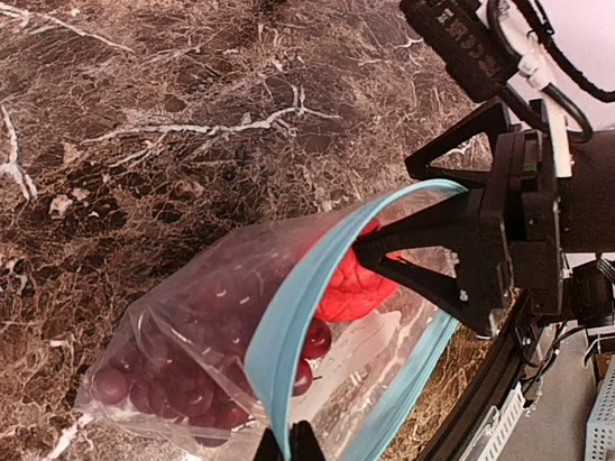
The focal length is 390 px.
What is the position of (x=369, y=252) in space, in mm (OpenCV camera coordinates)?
(30, 11, 182)

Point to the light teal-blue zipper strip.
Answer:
[287,322]

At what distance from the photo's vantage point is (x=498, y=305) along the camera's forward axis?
13.9cm

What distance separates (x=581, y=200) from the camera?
5.11 inches

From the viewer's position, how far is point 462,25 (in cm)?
11.7

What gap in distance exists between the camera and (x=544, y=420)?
469mm

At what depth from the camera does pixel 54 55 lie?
212 millimetres

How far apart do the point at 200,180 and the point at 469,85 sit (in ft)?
0.617

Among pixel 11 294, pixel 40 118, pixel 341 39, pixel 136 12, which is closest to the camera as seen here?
pixel 11 294

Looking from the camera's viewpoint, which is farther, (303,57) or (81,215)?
(303,57)

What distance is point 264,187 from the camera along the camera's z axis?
0.287 meters

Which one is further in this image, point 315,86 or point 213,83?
point 315,86

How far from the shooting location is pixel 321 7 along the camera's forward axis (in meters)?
0.393

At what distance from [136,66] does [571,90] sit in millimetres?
643

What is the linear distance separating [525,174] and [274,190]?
19.5cm

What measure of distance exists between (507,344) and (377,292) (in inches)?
13.19

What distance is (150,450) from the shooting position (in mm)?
193

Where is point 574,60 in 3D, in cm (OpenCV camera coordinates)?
(44.1, -27.6, 48.5)
